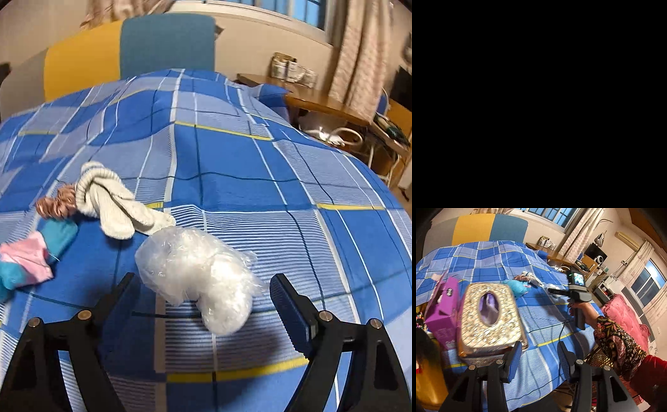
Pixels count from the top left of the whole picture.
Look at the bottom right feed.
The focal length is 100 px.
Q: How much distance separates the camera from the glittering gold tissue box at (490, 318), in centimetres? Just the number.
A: 14.6
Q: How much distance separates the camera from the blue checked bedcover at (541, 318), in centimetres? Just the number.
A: 34.4
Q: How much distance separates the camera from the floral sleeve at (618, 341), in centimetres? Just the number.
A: 20.3
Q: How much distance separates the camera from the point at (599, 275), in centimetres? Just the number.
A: 206.3
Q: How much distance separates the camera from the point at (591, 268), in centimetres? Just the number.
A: 172.1
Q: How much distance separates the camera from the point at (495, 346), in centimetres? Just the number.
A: 12.5
